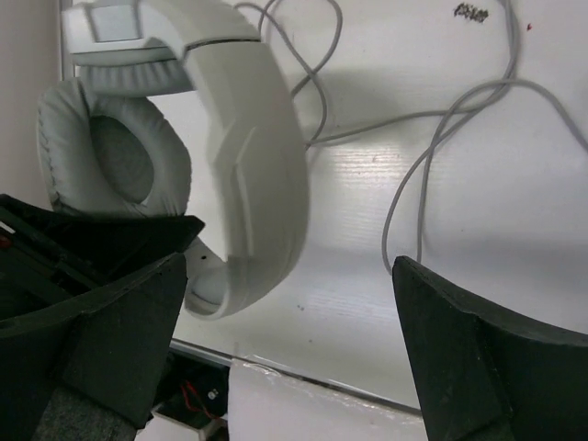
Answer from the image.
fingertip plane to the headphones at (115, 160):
103 mm
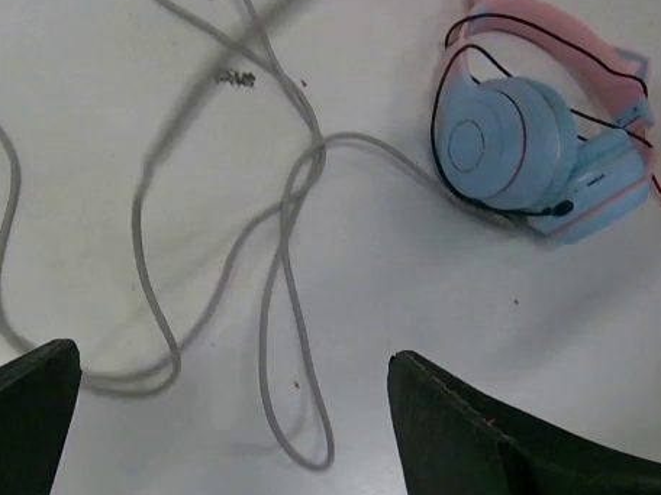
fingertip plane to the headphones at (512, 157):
202 mm
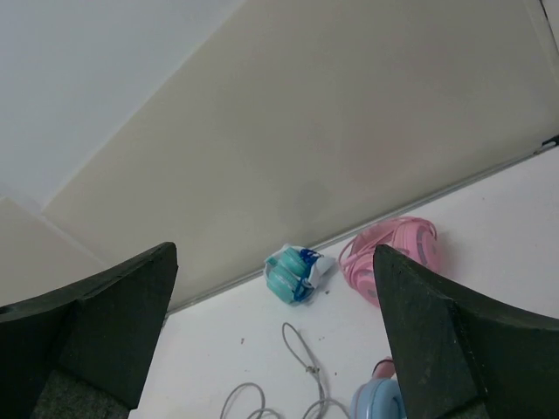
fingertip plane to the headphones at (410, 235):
236 mm
